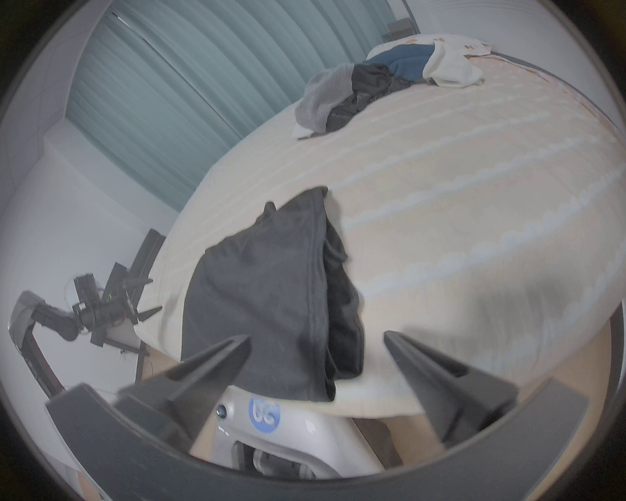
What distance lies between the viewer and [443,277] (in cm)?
10.7

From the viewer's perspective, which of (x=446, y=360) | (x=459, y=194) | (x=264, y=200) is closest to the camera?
(x=446, y=360)

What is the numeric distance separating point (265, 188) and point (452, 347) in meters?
0.383

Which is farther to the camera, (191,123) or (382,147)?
(191,123)

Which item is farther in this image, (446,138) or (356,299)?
(446,138)

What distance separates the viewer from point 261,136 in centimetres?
75.4

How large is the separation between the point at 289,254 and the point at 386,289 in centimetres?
10.1

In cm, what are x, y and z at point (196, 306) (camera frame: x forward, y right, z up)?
(23.7, -19.1, -9.1)

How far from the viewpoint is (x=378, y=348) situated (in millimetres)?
110

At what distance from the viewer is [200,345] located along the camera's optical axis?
201mm

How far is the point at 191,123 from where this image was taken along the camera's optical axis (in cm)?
117.8

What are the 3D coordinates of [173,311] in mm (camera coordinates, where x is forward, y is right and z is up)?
(329, -342, -149)

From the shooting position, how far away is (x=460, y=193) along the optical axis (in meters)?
0.126

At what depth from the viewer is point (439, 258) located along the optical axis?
0.115 metres

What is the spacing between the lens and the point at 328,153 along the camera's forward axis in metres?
0.282

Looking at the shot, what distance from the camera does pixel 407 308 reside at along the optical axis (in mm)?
113

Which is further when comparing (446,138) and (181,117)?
(181,117)

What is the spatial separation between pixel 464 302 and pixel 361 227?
0.376 ft

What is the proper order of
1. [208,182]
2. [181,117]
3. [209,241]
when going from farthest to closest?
[181,117], [208,182], [209,241]

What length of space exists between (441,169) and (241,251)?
266mm

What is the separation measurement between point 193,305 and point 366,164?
1.145 ft

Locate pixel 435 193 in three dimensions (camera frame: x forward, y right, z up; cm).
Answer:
(14.1, 12.2, 5.7)

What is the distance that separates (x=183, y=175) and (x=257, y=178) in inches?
80.59
